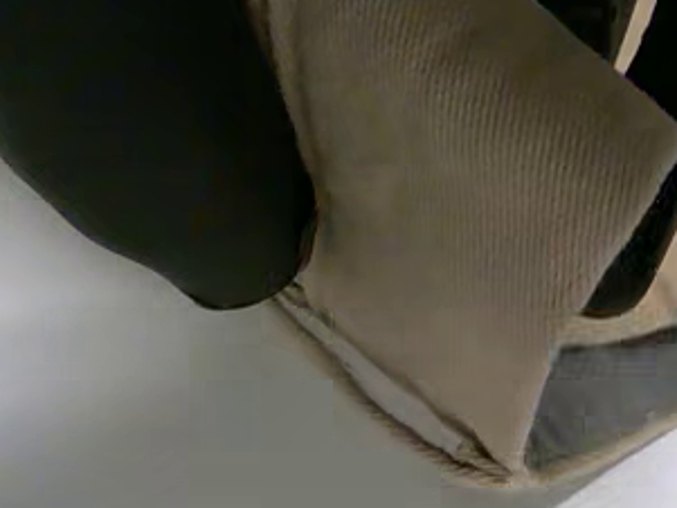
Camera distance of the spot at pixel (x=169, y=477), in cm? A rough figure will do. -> 17 cm
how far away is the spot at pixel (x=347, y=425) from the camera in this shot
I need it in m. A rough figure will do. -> 0.20 m
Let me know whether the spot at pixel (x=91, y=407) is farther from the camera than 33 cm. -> Nope
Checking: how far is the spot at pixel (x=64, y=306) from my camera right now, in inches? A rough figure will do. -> 7 in
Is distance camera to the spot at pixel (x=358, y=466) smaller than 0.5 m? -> Yep
